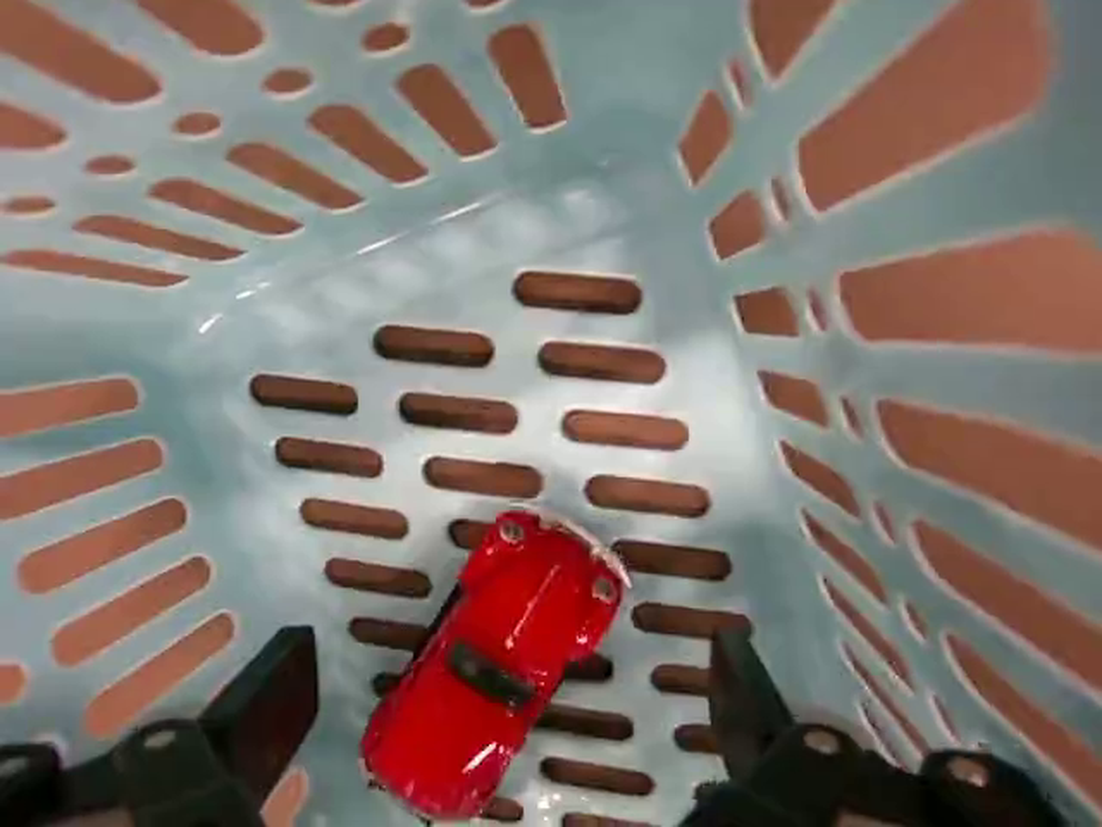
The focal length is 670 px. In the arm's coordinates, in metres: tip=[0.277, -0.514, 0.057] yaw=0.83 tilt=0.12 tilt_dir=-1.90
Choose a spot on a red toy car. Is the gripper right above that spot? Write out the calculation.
Red toy car: pixel (489, 664)
Going straight down, the gripper lands at: (531, 603)
Gap right in the picture ≈ -0.011 m
Gap up in the picture ≈ -0.015 m
Picture right, in the arm's axes = (cos(yaw), sin(yaw)) = (cos(0.83), sin(0.83)) = (0.675, 0.738)
Picture up, in the arm's axes = (-sin(yaw), cos(yaw)) = (-0.738, 0.675)
Move = gap right · picture right + gap up · picture up = -0.011 · (0.675, 0.738) + (-0.015) · (-0.738, 0.675) = (0.004, -0.018) m
Target = tip + move = (0.277, -0.514) + (0.004, -0.018) = (0.281, -0.532) m
Distance to move = √(0.004² + (-0.018)²) = 0.018 m
Lined up (within 0.02 m)? 0.018 < 0.02, so yes
